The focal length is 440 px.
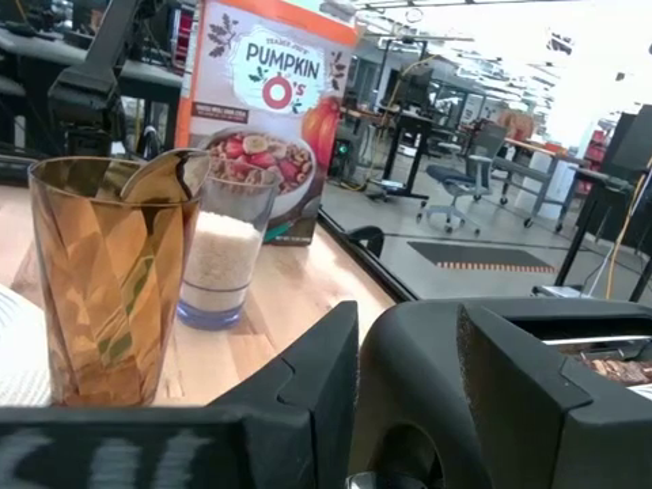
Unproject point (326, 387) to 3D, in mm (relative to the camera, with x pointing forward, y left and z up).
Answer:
(69, 0, -23)

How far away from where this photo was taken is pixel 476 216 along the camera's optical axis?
541.8 centimetres

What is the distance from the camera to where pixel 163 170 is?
0.857 ft

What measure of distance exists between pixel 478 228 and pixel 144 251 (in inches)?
201.96

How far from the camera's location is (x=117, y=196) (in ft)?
0.995

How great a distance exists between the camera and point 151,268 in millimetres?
257

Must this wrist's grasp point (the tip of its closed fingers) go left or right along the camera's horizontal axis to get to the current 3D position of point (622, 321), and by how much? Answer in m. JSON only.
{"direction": "right", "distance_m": 0.157}

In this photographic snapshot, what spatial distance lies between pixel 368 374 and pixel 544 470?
0.110 m

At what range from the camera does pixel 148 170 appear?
0.846 ft

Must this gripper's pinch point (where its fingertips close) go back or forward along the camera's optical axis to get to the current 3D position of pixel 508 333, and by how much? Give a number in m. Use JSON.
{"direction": "back", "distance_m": 0.027}

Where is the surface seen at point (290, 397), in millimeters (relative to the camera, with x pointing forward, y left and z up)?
(61, 5, -21)

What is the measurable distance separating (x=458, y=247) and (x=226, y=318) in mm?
4000

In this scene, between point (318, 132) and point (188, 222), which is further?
point (318, 132)

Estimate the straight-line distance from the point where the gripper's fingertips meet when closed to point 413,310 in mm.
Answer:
72

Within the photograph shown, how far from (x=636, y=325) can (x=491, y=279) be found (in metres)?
3.493

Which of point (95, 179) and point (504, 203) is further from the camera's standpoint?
point (504, 203)

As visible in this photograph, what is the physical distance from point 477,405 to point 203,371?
12.18 inches

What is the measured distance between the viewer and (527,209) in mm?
5448

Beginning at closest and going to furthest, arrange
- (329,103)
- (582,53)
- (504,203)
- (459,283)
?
(329,103)
(459,283)
(582,53)
(504,203)

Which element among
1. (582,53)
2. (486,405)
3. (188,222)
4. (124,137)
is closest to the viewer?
(486,405)

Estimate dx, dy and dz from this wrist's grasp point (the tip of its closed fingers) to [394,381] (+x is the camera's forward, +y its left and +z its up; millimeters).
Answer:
(46, -4, -29)

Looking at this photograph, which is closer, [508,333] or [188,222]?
[508,333]

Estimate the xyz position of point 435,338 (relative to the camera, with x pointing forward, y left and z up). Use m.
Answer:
(0.158, -0.041, -0.035)

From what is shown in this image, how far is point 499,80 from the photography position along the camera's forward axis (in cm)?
534.0

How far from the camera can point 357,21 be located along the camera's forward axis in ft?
1.920

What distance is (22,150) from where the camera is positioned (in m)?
0.761

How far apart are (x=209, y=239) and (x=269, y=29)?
297 millimetres
